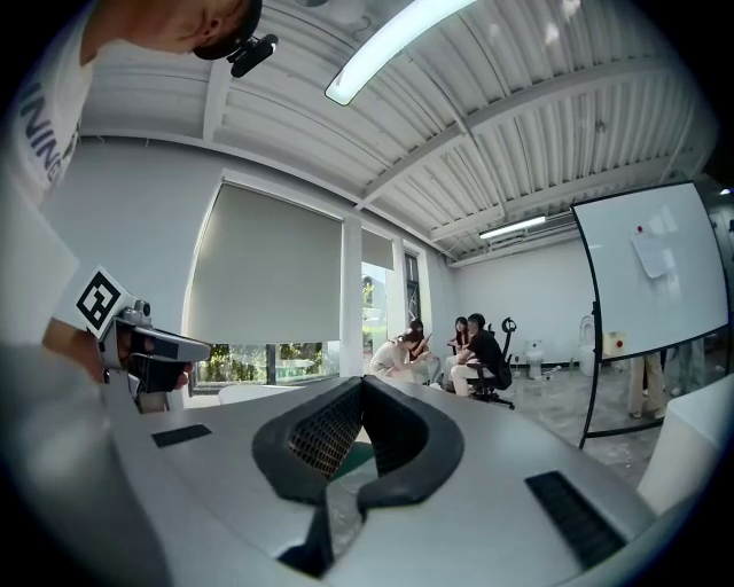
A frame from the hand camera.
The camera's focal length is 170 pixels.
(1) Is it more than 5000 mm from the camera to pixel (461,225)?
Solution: no
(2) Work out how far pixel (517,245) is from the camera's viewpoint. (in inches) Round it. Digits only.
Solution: 114
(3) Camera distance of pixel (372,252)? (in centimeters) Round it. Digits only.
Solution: 257
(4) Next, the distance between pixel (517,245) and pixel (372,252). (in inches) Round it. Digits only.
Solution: 125
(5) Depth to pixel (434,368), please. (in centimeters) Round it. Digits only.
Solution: 227
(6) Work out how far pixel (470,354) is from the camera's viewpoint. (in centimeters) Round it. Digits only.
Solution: 188
